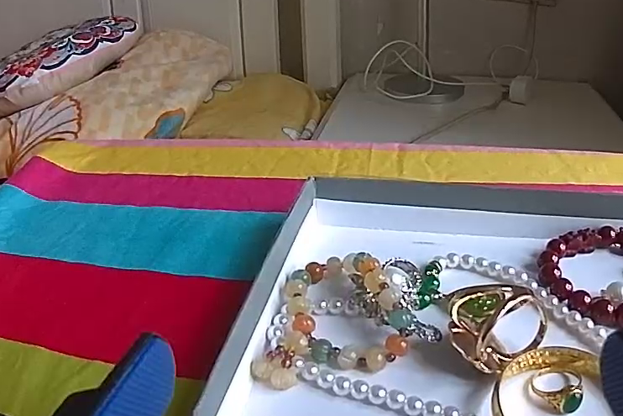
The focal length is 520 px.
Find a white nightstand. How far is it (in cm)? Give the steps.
Location: (564, 114)
Edge pixels: (330, 107), (619, 117)
Size in pixels = √((619 − 330)² + (117 − 107)²) = 289 px
Real size ≈ 51.3 cm
Depth = focal length × real size / size in pixels = 520 × 51.3 / 289 = 92.3 cm
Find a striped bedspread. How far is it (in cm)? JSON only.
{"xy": [102, 243], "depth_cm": 28.2}
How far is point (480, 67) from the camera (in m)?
1.04
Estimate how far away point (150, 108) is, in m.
0.76
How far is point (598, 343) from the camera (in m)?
0.21
